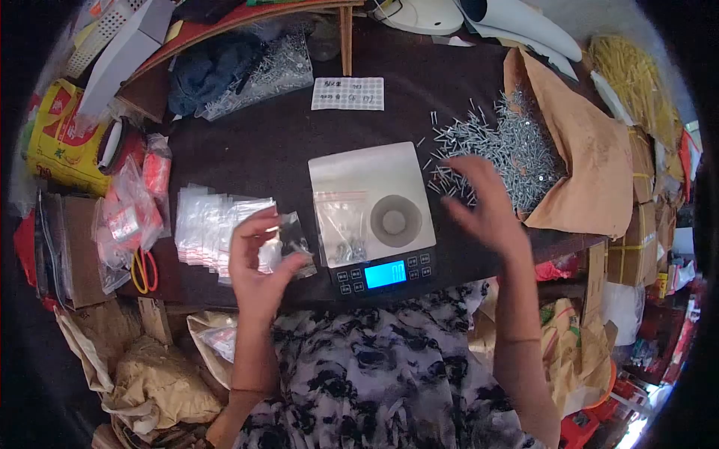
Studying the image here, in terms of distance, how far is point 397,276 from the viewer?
1.112 feet

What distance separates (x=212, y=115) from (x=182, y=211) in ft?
0.637

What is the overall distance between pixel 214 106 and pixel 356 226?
1.192ft

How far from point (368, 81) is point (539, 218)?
40.1 centimetres

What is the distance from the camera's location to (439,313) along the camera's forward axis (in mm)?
395

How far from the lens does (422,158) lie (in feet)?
1.176

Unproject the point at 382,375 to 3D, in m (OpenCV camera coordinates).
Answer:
(0.028, 0.187, 0.236)

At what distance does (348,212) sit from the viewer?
0.309 meters

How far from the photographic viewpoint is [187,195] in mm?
341

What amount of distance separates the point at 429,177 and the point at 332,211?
170mm

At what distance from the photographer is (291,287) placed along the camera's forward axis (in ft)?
1.347

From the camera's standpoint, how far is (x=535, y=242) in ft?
1.129

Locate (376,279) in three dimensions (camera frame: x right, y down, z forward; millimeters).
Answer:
(25, 84, 340)

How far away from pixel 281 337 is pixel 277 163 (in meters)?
0.339

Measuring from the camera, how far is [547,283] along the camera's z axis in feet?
2.240

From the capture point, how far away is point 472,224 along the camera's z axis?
0.853 ft

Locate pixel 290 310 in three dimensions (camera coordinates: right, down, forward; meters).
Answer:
(-0.134, 0.170, 0.411)
